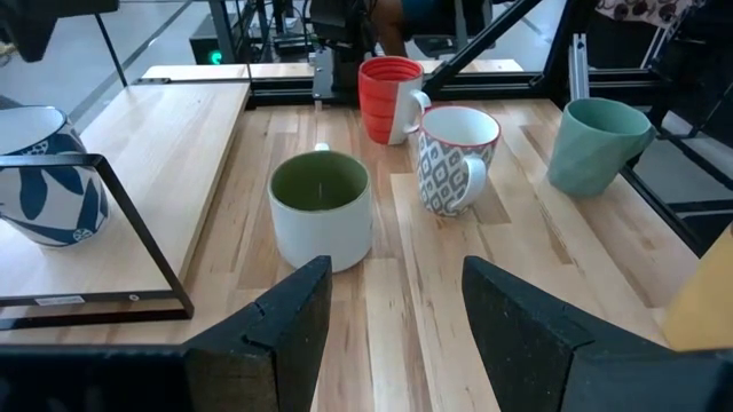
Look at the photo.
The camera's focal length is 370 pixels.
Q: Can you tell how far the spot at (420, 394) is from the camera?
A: 28.9 cm
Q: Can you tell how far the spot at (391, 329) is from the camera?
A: 33.1 cm
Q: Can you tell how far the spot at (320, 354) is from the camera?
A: 9.1 cm
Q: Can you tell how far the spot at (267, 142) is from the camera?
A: 55.1 cm
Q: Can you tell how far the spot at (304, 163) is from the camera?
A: 37.7 cm
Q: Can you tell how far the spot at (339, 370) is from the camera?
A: 30.2 cm
